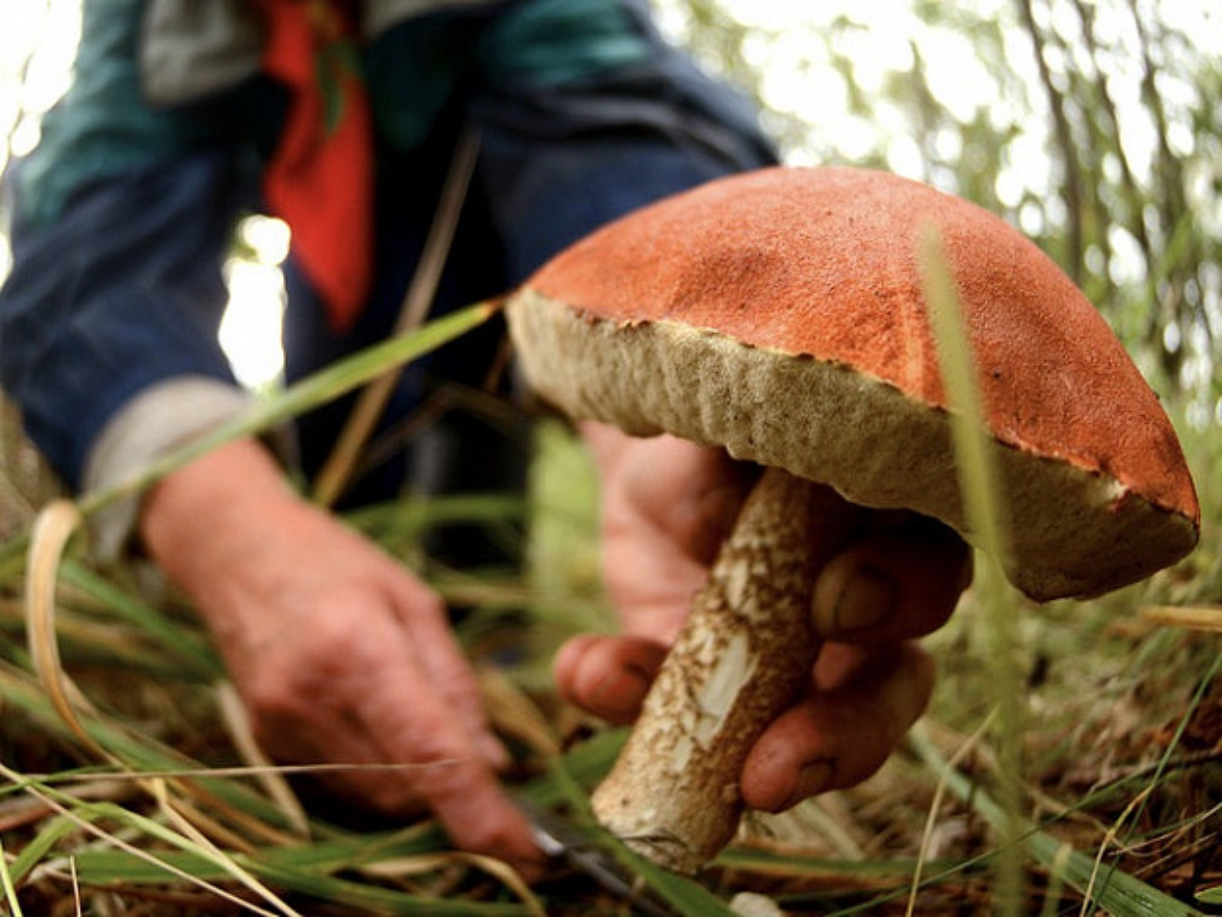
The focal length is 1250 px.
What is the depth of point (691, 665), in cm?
28.8
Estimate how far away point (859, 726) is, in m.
0.29
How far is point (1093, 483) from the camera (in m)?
0.22
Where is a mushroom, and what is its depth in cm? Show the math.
Position in the image: (835, 431)
Edges: (595, 794), (1047, 261)
Size in the image = sqrt((1047 - 595)**2 + (794 - 261)**2) = 699 px
Actual size ~ 13.5 cm
Depth = focal length * actual size / size in the image = 1250 * 13.5 / 699 = 24.1 cm
